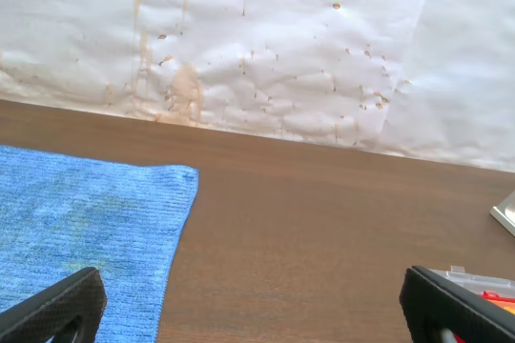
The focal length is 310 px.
Prompt: What's the approach-axis offset to the cloth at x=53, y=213 from the fingertips? Reply in plain English.
Response: 7.9 inches or so.

Prompt: Measure the sideways offset of the cloth from the jaws. Reply in plain English.
Response: Should be 8.9 inches to the left.

